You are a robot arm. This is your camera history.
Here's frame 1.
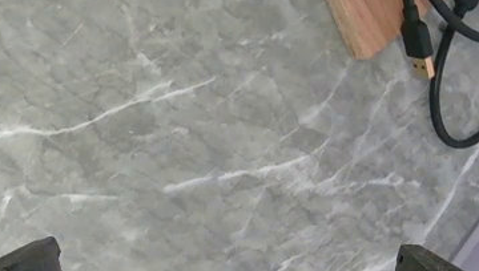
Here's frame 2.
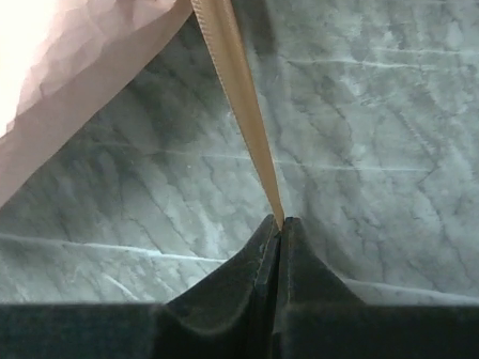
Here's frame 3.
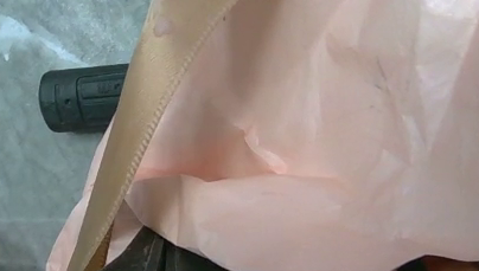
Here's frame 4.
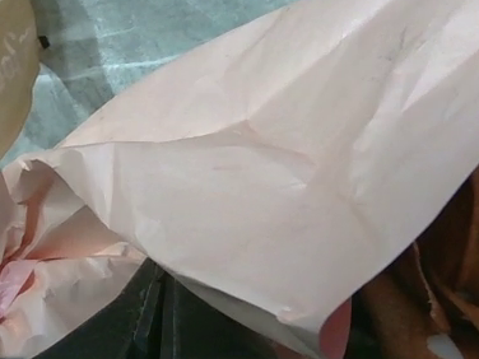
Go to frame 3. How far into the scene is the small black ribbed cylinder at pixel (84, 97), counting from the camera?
0.146 m.
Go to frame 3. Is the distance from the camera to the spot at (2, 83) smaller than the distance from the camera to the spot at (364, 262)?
No.
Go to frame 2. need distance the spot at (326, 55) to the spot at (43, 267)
0.144 m.
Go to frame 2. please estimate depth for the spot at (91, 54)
0.113 m.
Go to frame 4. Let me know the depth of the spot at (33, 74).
0.166 m.
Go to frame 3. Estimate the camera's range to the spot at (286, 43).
0.116 m.
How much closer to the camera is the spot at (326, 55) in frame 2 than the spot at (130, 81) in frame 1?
0.114 m.
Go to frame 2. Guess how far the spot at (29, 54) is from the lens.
0.110 m.
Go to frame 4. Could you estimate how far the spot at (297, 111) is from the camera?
0.117 m.
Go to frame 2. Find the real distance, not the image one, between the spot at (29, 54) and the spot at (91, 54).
0.013 m.
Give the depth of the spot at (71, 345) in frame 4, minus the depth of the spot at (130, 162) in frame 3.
-0.030 m.
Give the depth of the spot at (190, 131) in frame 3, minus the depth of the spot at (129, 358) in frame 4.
0.043 m.
